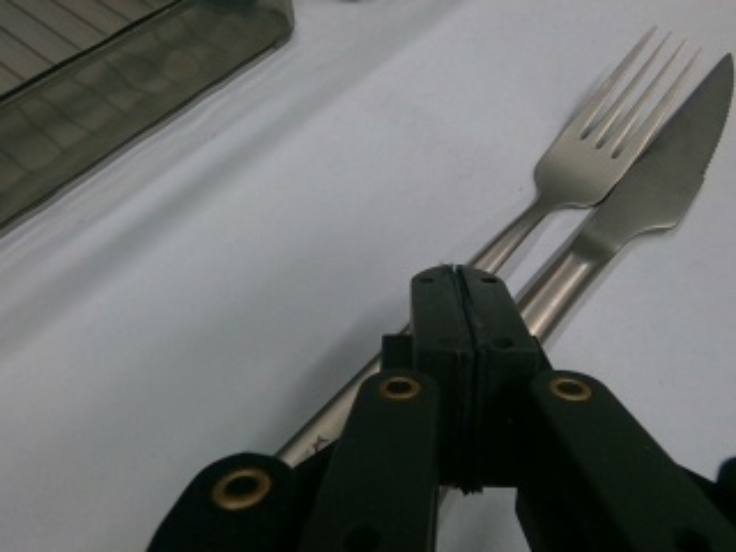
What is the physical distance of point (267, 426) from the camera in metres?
0.115

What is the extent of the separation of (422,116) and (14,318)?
0.127 meters

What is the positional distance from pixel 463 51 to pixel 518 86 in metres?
0.025

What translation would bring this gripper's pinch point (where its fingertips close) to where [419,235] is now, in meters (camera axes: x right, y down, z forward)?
(-0.005, -0.018, 0.029)

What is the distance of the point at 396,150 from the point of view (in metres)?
0.156

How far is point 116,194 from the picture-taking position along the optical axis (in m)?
0.148

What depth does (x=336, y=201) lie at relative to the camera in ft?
0.481

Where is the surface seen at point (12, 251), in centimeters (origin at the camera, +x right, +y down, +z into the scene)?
(-9.4, -0.6, 13.9)

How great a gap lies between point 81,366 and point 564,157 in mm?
146

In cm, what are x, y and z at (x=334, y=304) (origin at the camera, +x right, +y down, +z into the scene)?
(-0.8, 0.7, 13.0)

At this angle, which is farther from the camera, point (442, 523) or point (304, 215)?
point (304, 215)

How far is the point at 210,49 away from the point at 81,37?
53mm

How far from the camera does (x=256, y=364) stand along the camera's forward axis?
0.123 m

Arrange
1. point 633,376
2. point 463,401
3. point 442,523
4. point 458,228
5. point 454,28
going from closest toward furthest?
point 463,401 → point 442,523 → point 633,376 → point 458,228 → point 454,28

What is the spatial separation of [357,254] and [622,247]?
0.075 m

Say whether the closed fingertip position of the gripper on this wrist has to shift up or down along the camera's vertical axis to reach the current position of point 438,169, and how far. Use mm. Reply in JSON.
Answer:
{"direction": "up", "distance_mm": 39}

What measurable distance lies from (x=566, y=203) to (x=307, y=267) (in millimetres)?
78

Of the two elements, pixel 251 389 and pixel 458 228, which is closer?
pixel 251 389

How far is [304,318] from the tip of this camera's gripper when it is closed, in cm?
4.0

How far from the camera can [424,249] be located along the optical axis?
0.138 metres

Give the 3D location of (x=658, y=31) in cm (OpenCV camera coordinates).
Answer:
(11.5, -9.7, 18.6)

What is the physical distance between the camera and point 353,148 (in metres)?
0.156

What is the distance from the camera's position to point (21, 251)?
0.139m

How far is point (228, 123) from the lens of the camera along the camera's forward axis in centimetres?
16.2

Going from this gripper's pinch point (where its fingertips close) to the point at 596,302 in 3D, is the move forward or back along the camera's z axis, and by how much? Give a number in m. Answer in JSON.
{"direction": "forward", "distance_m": 0.018}

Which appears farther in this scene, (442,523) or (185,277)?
(185,277)

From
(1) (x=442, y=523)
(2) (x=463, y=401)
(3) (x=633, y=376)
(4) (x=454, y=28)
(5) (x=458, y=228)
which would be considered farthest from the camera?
(4) (x=454, y=28)
